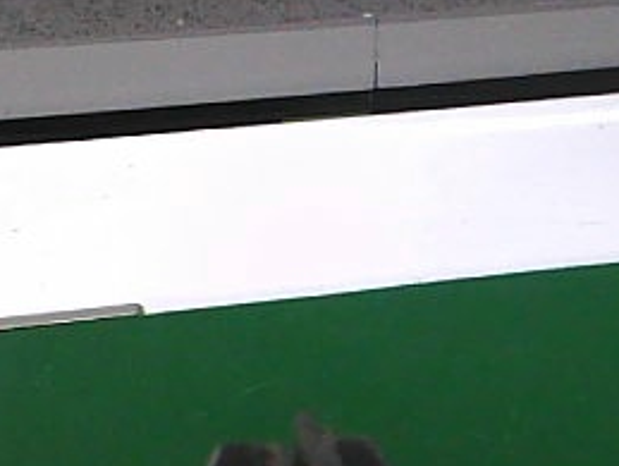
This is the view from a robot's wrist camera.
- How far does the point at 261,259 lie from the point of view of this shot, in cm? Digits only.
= 49.6
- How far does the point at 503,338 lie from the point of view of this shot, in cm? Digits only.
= 36.8
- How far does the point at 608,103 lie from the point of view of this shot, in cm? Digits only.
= 56.9
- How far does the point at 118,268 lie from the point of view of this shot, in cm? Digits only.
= 49.5
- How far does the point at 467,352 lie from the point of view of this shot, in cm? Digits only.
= 36.4
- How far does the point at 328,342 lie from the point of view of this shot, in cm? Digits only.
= 36.9
